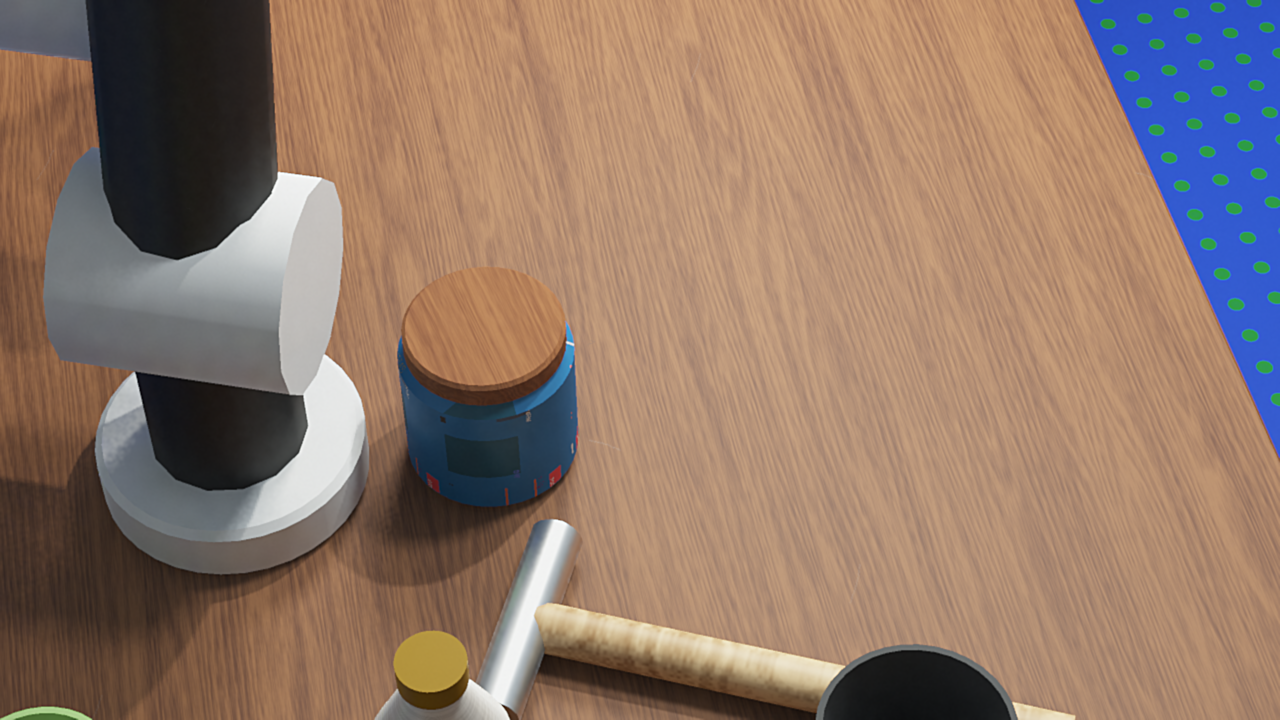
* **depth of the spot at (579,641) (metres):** 1.34
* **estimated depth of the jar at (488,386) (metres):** 1.35
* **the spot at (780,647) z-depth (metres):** 1.36
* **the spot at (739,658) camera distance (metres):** 1.33
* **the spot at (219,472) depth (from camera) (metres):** 1.37
